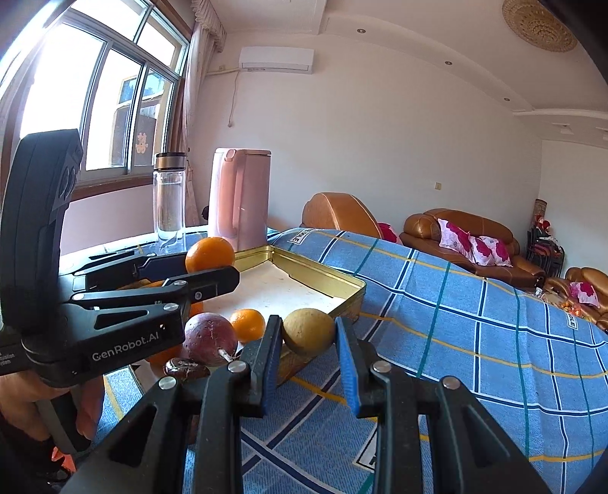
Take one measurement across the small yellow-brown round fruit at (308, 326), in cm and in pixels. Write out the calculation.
True size ≈ 2.5 cm
Edge pixels: (308, 308), (308, 357)
Size in the image = 357 − 308 = 49 px
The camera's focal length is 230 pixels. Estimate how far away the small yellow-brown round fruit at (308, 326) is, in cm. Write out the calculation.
Distance = focal length × true size / size in the image = 230 × 2.5 / 49 = 11.7 cm
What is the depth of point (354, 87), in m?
2.031
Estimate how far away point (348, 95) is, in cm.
207.3
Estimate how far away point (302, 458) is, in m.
0.125
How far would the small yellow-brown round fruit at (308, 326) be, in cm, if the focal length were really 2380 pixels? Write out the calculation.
Distance = focal length × true size / size in the image = 2380 × 2.5 / 49 = 121.4 cm
